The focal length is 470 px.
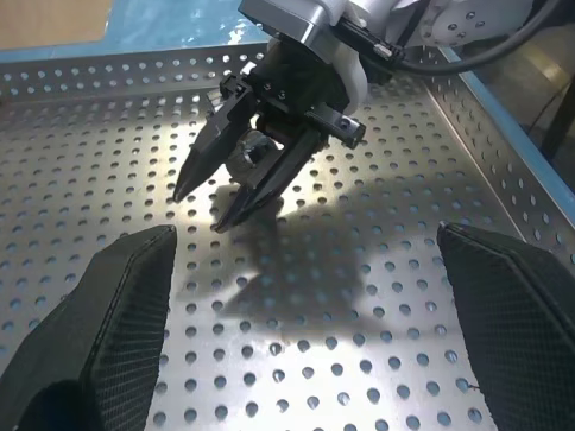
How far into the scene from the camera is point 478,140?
1.117 ft

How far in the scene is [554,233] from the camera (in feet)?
0.893

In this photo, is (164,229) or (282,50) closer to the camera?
(164,229)

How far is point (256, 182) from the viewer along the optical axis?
0.260m

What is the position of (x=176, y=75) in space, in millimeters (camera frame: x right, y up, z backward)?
(-99, 125, -404)

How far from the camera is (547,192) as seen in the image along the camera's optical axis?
0.279 metres

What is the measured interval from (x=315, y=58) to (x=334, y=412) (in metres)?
0.171

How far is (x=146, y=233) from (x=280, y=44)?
182mm

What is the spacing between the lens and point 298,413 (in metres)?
0.220

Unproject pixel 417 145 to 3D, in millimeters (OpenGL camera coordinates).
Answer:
(98, 53, -358)

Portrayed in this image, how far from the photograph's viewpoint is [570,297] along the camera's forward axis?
71 mm

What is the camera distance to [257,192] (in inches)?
10.20

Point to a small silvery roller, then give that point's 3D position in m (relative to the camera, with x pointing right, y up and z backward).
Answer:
(258, 152), at (-0.017, 0.036, -0.267)

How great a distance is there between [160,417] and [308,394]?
0.070m

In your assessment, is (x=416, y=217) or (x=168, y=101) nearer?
(x=416, y=217)

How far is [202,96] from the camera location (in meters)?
0.402

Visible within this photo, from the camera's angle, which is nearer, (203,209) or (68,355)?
(68,355)

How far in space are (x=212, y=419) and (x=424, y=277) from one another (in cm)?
13.9
